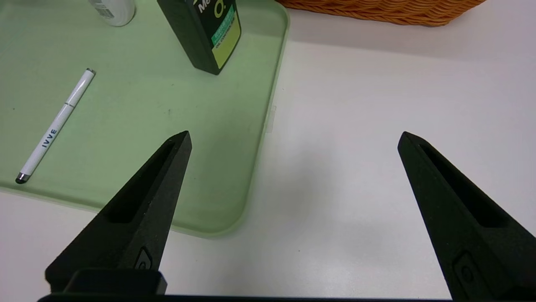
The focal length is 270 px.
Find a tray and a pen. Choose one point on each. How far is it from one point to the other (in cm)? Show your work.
Tray: at (151, 99), depth ≈ 30.4 cm
Pen: at (49, 136), depth ≈ 28.7 cm
Gap across the image ≈ 11.1 cm
Depth gap = 30.4 - 28.7 = 1.7 cm
Distance = √(gap across the image² + depth gap²) = √(11.1² + 1.7²) = 11.2 cm
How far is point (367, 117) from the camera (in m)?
0.287
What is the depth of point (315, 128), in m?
0.285
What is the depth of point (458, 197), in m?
0.084
